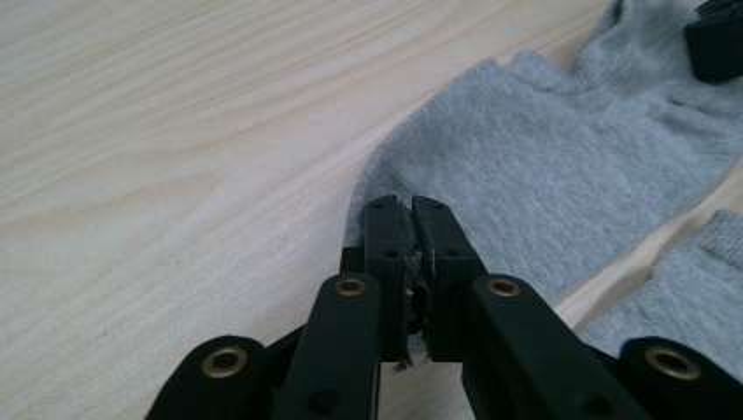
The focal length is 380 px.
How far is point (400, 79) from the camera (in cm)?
15.2
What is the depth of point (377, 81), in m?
0.152
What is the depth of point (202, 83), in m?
0.149
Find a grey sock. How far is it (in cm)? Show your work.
Pixel: (563, 153)
Opposite edges: (479, 66), (608, 259)
Apparent size = sqrt((608 - 479)^2 + (259 - 66)^2) = 232 px
Physical size ≈ 8.1 cm
Distance from the camera = focal length * physical size / apparent size = 380 * 8.1 / 232 = 13.3 cm
